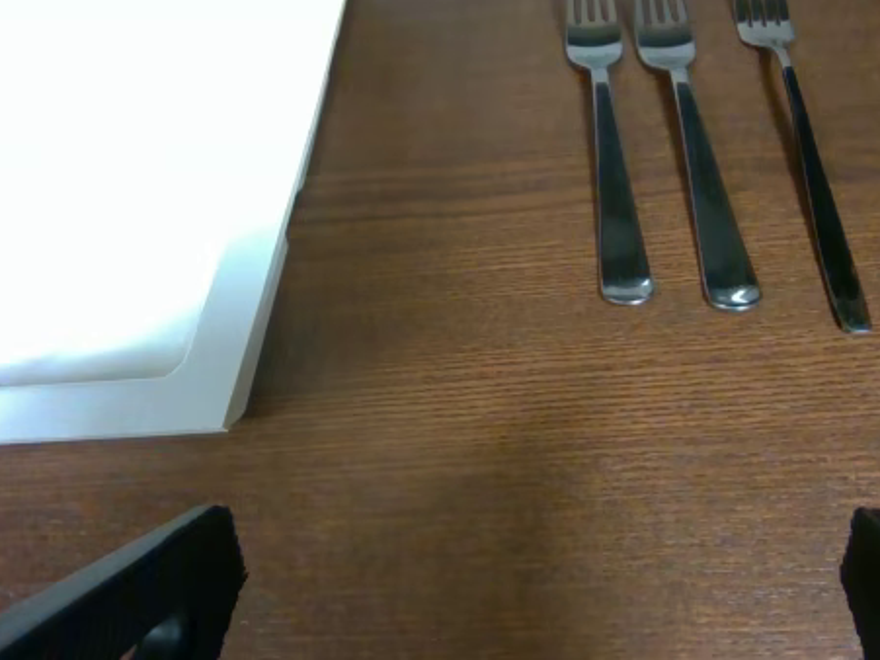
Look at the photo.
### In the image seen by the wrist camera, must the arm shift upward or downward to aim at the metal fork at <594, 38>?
up

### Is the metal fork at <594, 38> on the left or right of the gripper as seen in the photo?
right

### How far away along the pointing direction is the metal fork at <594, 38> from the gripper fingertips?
0.252 meters

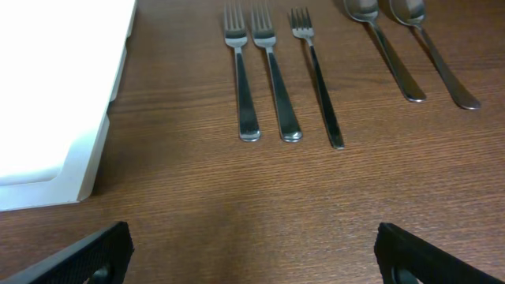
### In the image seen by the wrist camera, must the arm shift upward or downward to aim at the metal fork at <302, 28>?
up

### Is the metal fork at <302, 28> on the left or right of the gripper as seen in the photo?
right

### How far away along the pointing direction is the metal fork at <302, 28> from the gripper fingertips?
0.263 meters

